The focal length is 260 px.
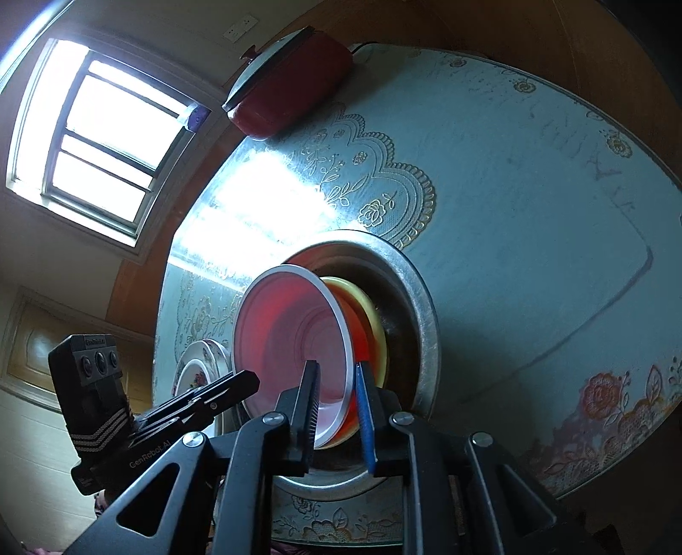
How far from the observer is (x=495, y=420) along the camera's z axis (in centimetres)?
12.1

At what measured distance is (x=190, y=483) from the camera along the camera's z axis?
0.05 metres

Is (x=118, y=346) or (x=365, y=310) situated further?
(x=118, y=346)

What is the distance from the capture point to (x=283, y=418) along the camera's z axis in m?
0.07

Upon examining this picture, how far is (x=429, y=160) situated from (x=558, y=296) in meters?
0.16

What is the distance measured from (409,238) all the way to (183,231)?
0.86 metres

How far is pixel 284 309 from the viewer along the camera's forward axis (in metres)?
0.17

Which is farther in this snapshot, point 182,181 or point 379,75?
point 182,181

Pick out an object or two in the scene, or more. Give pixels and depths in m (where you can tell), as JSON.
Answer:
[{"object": "red bowl", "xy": [290, 341], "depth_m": 0.176}, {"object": "yellow bowl", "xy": [375, 316]}, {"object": "basin", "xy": [426, 324], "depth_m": 0.117}]

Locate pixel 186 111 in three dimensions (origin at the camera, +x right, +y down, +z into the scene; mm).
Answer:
(-811, -1017, 990)

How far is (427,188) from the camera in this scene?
0.664 feet

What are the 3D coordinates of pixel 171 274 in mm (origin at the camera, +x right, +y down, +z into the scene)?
(-508, -72, 703)

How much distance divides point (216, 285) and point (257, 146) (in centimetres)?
38.3

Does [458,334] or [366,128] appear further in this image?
[366,128]

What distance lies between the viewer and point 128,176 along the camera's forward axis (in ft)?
3.90

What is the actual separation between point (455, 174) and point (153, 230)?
6.237 ft

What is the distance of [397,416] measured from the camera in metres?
0.08

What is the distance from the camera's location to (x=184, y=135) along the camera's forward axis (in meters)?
1.10
